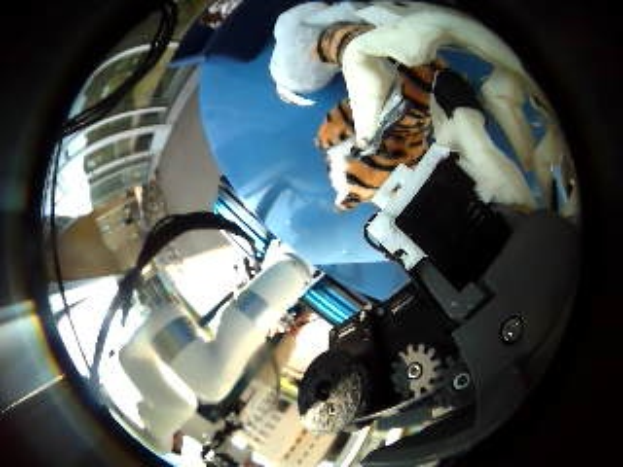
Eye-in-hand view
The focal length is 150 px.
Q1. How far does the camera sit from the spot at pixel x=306, y=283? Use millimetres.
A1. Roughly 346 millimeters.

Q2. How far does the camera sit from the spot at pixel x=246, y=164? Use millimetres.
A2. Roughly 241 millimeters.

Q3. How far does the camera sit from the spot at pixel x=281, y=323? Use millimetres.
A3. Roughly 596 millimeters.

Q4. How far does the camera sit from the spot at pixel x=265, y=106? Use millimetres.
A4. Roughly 178 millimeters.

Q5. How far does the camera sit from the spot at pixel x=368, y=283? Use millimetres.
A5. Roughly 236 millimeters.

Q6. How far does the camera sit from the spot at pixel x=277, y=164? Use millimetres.
A6. Roughly 215 millimeters.

Q7. How far into the scene is the spot at pixel x=322, y=246, counting from the camera? Use millimetres.
A7. It's 244 millimeters away.

